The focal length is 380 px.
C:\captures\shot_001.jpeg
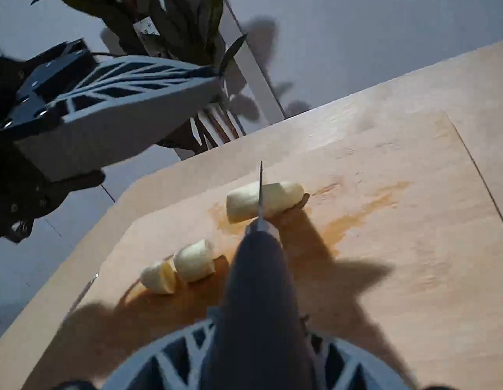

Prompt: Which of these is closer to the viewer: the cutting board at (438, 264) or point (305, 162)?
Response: The cutting board at (438, 264)

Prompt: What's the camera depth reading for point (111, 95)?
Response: 14.9 centimetres

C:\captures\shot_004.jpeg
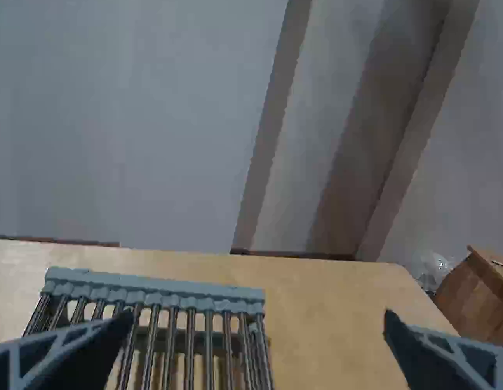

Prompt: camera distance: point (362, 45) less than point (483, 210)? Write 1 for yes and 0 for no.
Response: 1

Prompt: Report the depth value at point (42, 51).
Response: 137.1 centimetres

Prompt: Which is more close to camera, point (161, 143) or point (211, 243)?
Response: Point (161, 143)

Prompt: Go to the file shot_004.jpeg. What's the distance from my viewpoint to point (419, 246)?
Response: 197.4 centimetres

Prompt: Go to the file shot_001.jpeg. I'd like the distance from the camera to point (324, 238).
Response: 24.3 centimetres

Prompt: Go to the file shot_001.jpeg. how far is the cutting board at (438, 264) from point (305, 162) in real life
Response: 18.5 centimetres

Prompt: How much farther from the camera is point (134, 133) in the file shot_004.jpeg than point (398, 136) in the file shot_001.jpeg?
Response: 109.9 centimetres

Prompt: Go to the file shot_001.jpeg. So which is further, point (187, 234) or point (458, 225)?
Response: Point (187, 234)

